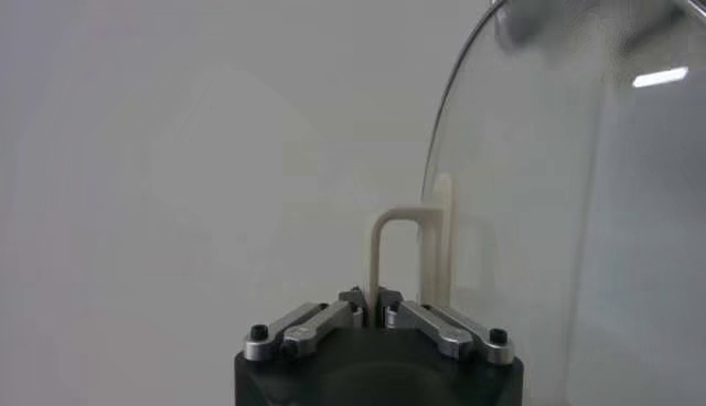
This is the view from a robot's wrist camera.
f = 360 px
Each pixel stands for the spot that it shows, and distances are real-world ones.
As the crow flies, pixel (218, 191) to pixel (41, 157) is 31.1 cm.
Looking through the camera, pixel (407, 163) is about 54.3 cm away.
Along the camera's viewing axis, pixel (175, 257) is 59.2 cm out.
